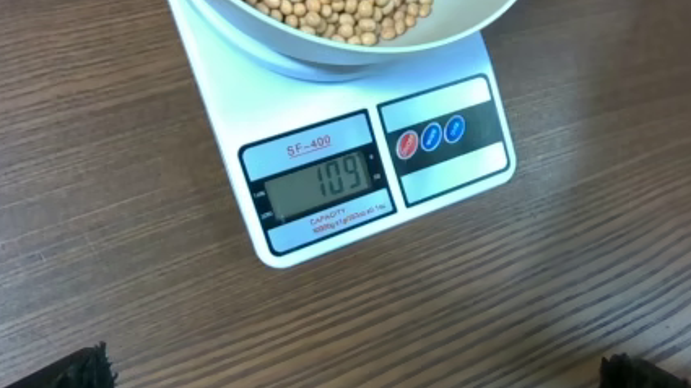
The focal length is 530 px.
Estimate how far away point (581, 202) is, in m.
0.324
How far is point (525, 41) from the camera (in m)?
0.322
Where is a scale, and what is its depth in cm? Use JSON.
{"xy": [360, 146], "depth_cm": 26.4}
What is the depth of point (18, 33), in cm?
23.9
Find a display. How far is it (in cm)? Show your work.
Location: (327, 182)
Opposite edges: (271, 201), (366, 168)
Size in the image = sqrt((366 - 271)^2 + (201 - 168)^2) = 101 px
Real size: about 5.0 cm
Distance from the camera = focal length * real size / size in the image = 530 * 5.0 / 101 = 26.2 cm
